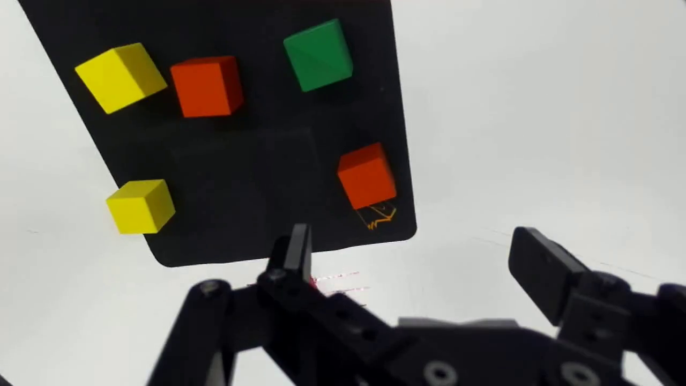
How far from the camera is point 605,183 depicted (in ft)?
1.477

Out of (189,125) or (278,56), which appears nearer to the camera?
(278,56)

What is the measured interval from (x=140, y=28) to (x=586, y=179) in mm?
510

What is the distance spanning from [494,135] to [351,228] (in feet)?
0.659

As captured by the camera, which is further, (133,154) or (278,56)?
(133,154)

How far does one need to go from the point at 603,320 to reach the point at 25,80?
0.556 m

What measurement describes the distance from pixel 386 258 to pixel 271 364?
0.925 ft

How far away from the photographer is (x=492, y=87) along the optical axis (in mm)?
407

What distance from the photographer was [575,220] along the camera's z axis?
1.559ft

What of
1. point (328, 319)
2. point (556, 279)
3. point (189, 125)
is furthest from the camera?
point (189, 125)

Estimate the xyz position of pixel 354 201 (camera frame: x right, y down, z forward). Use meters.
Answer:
(0.012, 0.007, 0.413)

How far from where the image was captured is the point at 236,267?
542 mm

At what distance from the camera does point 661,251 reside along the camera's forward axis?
0.490 m

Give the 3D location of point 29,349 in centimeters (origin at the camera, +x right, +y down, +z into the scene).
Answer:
(-52.3, 25.8, 65.6)

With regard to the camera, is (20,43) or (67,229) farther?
(67,229)

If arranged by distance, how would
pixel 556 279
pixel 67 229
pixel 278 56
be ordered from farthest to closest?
pixel 67 229 > pixel 278 56 > pixel 556 279

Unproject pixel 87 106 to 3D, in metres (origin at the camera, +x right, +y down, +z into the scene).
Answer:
(-0.288, -0.099, 0.442)

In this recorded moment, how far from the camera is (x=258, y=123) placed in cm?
43.7

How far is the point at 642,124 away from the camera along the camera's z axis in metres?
0.416

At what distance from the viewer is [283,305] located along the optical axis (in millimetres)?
104

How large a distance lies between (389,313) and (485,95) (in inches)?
12.90

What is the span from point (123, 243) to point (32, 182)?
0.429 ft

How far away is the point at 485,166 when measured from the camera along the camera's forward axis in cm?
44.8
